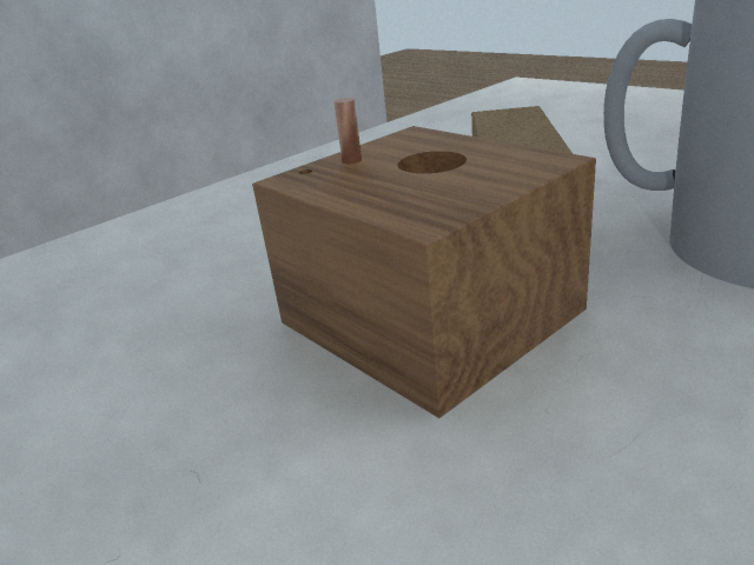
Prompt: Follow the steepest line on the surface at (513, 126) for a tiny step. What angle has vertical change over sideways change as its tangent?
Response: About 0°.

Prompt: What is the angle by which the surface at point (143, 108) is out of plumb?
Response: About 0°.

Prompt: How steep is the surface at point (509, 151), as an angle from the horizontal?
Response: About 0°.

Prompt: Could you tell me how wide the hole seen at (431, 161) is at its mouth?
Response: About 2.9 cm.

